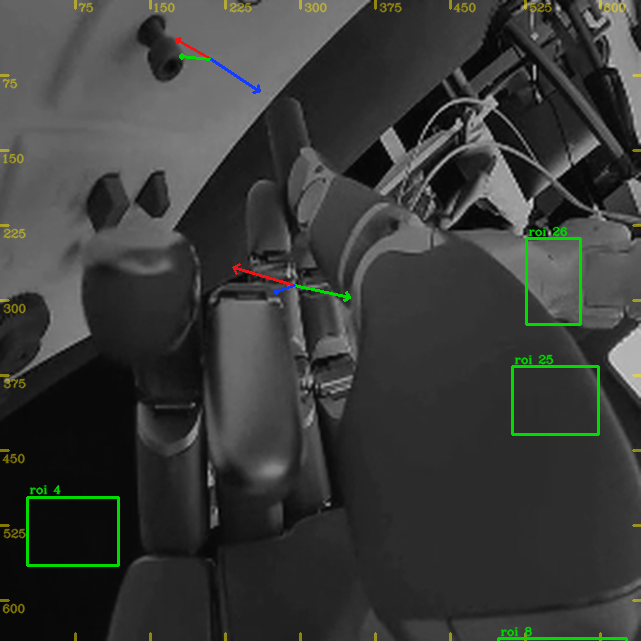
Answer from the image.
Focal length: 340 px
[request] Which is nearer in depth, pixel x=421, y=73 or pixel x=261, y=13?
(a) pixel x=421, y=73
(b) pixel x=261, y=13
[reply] b
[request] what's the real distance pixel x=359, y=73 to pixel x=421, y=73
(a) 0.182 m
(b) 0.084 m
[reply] a
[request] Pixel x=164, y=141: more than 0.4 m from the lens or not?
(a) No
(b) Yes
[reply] a
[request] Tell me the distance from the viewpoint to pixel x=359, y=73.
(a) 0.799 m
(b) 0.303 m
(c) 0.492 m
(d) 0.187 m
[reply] b
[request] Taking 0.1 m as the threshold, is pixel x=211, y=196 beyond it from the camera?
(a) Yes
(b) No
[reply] a
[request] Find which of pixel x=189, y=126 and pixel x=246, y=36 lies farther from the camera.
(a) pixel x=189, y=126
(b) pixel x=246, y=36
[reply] a
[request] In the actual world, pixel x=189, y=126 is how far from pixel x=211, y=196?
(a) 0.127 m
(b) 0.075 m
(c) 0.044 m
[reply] a
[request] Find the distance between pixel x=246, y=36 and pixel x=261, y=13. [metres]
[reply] 0.013 m
